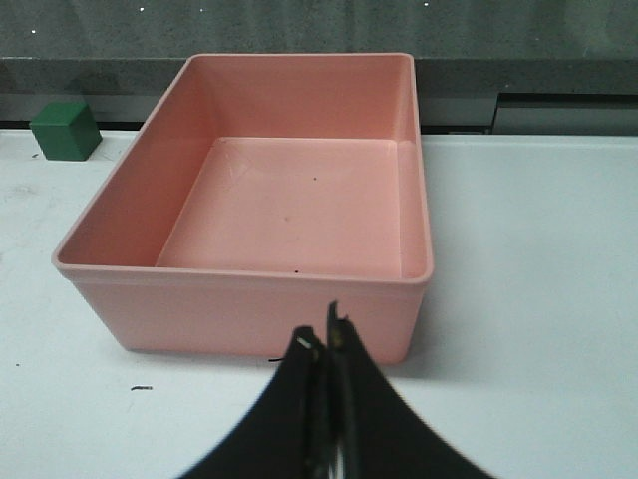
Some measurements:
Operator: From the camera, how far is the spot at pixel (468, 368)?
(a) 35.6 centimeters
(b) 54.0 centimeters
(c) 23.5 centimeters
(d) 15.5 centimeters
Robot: (a)
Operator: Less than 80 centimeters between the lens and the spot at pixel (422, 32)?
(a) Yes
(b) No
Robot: (a)
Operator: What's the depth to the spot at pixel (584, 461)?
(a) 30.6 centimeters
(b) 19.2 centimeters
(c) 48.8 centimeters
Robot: (a)
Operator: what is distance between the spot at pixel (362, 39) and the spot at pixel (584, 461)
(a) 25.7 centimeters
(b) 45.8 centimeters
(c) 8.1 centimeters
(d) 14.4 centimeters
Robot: (b)
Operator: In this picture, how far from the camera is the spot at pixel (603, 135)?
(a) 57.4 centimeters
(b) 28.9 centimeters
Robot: (a)
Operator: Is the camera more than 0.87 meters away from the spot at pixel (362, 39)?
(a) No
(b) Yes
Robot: (a)
